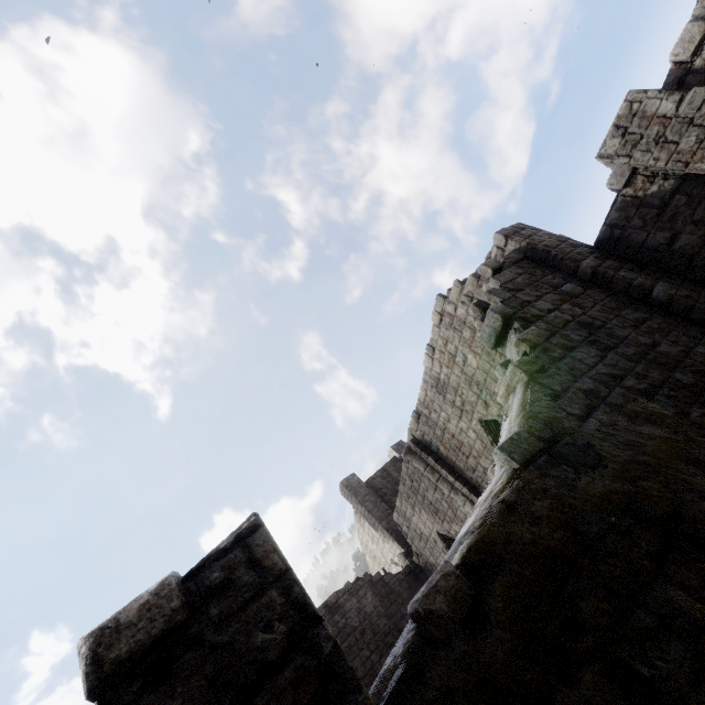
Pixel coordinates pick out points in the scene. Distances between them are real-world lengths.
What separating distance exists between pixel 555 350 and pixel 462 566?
400 cm

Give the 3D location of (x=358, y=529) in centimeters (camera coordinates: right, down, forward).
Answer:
(46, 1338, 2667)

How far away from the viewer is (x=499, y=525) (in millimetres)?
3521

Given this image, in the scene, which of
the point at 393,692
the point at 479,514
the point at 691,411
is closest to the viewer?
the point at 393,692

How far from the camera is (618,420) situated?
4.71m

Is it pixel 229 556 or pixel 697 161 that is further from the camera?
pixel 697 161

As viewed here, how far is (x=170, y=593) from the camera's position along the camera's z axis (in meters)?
2.59

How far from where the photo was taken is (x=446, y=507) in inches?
637

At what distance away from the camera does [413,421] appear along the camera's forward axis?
1541 centimetres

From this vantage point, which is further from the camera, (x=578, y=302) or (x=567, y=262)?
(x=567, y=262)

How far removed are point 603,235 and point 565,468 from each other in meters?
6.96

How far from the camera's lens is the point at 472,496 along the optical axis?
13.9 metres

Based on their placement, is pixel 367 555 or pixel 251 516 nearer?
pixel 251 516

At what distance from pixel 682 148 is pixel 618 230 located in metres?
1.77

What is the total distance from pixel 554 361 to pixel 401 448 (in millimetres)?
23300

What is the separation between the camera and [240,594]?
8.66 ft

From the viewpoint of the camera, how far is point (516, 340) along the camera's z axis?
6195mm

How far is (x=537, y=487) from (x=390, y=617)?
20.1 meters

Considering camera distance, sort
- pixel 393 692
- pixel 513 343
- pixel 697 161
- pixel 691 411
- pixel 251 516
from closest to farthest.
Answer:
1. pixel 393 692
2. pixel 251 516
3. pixel 691 411
4. pixel 513 343
5. pixel 697 161

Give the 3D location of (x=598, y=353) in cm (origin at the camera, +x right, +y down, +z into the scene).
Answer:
(415, 1, 594)

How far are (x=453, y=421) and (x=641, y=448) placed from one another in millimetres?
9395

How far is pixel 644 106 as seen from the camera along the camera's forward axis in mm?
7207

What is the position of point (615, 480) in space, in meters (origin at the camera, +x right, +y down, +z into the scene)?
(2.98, 1.45, 3.99)
